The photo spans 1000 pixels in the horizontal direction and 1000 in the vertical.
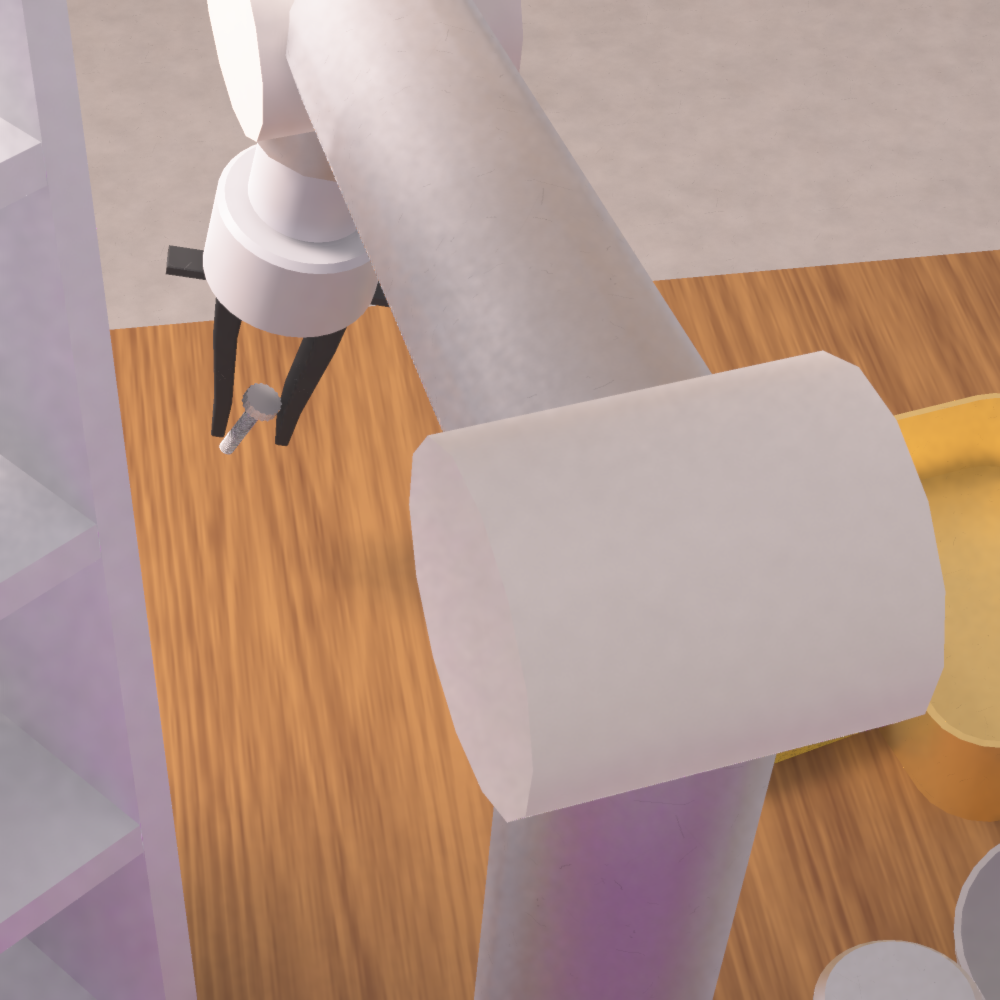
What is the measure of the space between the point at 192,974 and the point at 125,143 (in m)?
1.99

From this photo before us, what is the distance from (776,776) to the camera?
121.5 cm

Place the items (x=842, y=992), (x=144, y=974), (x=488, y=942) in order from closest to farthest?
(x=488, y=942) < (x=842, y=992) < (x=144, y=974)

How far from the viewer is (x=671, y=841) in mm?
671

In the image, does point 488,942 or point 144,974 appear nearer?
point 488,942

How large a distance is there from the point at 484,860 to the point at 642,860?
503mm

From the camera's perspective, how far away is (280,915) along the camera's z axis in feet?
3.77

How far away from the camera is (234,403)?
1433 millimetres

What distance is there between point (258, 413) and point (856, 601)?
2.186ft

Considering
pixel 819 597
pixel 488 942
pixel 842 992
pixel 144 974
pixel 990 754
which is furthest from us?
pixel 990 754

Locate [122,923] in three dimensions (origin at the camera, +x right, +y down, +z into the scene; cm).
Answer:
(-15.5, 17.4, 102.9)

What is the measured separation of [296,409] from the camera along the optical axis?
1.23m

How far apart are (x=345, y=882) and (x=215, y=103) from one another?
194.0 cm

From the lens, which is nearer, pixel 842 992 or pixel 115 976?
pixel 842 992

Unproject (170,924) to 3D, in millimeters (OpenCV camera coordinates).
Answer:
(-133, 172, 1013)

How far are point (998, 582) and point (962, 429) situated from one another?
0.313 feet

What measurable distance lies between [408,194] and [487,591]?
229mm

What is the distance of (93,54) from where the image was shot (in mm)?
3058

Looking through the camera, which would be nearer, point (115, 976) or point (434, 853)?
point (115, 976)

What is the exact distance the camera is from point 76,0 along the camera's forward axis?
10.356ft

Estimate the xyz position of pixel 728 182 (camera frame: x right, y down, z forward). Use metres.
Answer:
(0.260, -0.361, 2.846)

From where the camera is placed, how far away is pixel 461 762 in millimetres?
1222

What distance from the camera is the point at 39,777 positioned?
38.75 inches
